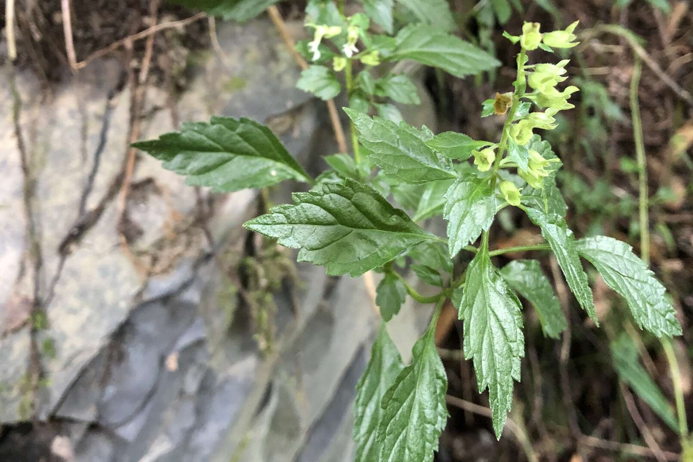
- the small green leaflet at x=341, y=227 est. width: 0.023 metres
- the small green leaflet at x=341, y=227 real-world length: 0.046 metres
